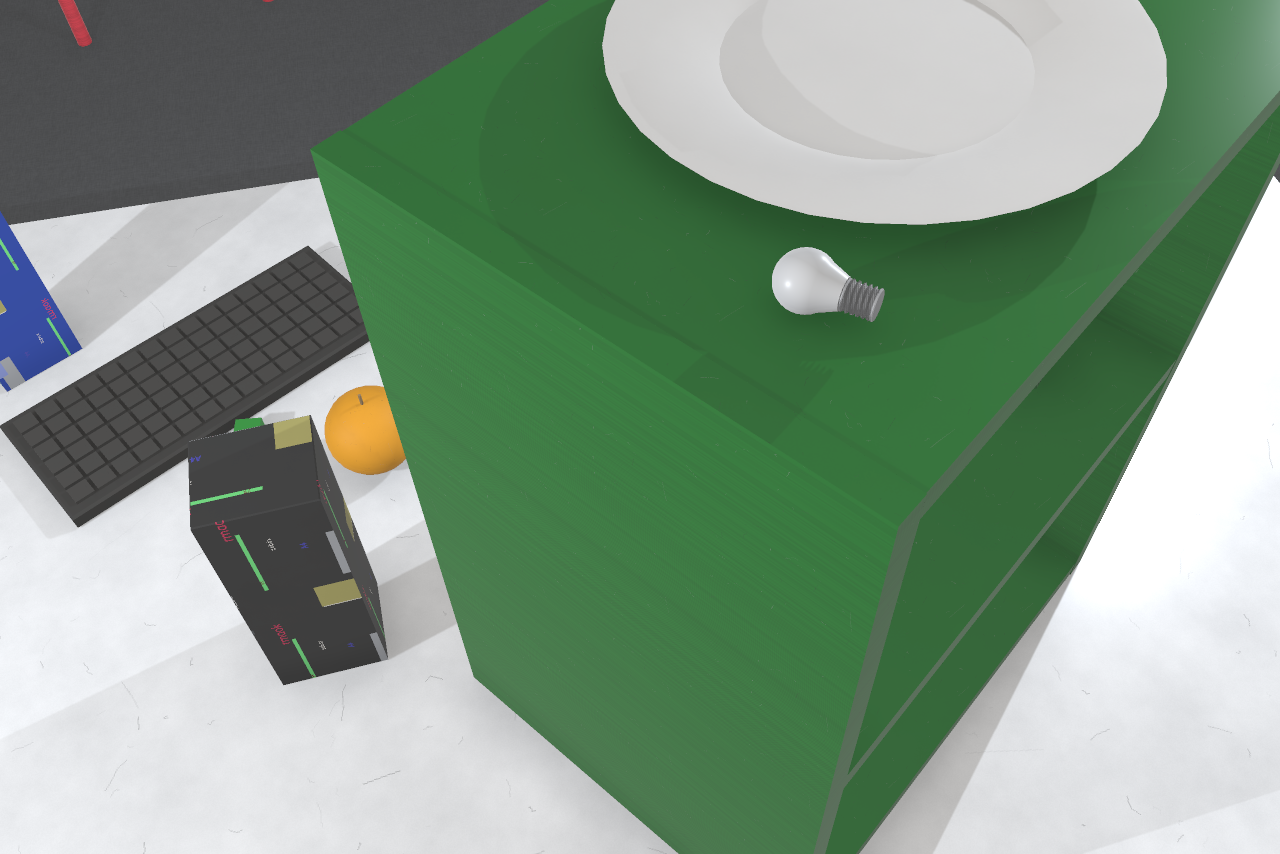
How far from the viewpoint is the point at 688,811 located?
67.1cm

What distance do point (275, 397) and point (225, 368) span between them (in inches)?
2.01

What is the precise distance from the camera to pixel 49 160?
2.179m

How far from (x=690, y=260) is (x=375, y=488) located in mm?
567

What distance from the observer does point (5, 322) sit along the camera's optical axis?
961mm

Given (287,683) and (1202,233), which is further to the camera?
(287,683)

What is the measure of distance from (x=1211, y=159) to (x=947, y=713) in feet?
1.461

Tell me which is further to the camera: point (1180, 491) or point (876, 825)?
point (1180, 491)

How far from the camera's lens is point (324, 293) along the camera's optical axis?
1043mm

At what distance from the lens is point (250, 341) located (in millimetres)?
1009

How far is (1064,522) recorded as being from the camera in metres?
0.828

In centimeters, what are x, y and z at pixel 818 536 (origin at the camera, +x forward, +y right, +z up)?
(38.1, 5.8, -3.5)

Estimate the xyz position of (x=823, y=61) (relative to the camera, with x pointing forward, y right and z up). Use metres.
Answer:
(0.482, 0.075, 0.150)

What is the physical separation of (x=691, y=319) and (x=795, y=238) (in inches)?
2.16

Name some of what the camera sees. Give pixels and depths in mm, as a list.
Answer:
- keyboard (188,384): 977 mm
- bulb (822,286): 384 mm

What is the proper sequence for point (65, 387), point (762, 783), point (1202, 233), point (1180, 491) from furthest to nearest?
point (65, 387) > point (1180, 491) > point (1202, 233) > point (762, 783)

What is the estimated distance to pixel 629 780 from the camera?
71.5cm

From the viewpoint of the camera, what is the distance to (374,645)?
0.814 metres
